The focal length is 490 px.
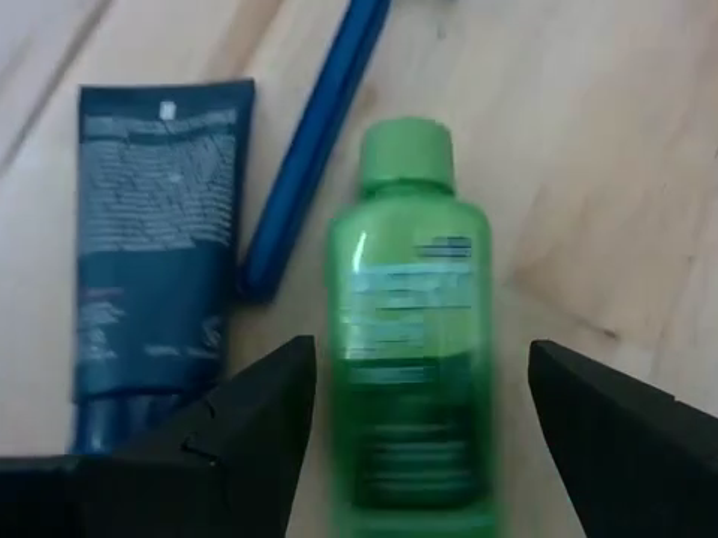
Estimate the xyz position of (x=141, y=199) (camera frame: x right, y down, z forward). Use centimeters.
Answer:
(-5.4, -1.7, 12.3)

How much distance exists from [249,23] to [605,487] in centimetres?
15.6

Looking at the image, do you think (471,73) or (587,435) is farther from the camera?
(471,73)

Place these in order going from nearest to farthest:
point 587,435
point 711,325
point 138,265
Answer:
point 587,435 < point 138,265 < point 711,325

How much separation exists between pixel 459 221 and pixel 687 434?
0.194 ft

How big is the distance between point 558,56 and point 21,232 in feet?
0.553

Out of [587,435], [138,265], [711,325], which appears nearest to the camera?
[587,435]

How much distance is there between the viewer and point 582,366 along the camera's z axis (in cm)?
8.7

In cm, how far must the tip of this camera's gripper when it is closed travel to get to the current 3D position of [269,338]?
4.4

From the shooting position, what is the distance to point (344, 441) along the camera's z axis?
0.103 metres

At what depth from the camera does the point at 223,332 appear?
117mm

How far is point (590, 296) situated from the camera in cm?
14.2

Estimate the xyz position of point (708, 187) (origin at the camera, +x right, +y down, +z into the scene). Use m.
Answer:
(0.113, -0.026, 0.151)

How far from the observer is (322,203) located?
0.136 m

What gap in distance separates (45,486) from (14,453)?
11.2 cm

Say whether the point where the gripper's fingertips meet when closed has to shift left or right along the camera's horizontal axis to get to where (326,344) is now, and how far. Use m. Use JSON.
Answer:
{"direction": "left", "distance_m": 0.023}

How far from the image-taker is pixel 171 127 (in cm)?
13.4

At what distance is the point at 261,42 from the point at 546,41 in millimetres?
91

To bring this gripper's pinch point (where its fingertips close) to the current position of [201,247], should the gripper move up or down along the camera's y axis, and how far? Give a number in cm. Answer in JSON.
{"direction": "up", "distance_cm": 2.5}

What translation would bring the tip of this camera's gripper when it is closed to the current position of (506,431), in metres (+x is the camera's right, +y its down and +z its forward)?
(0.026, 0.025, 0.023)

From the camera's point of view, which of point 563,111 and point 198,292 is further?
point 563,111

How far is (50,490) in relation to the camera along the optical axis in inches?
1.42

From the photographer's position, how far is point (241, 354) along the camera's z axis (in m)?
0.128

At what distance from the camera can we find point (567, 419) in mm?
87

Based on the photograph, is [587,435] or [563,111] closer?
[587,435]

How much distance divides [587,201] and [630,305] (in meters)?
0.035

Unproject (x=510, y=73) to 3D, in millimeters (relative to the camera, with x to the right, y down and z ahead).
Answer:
(49, -62, 153)
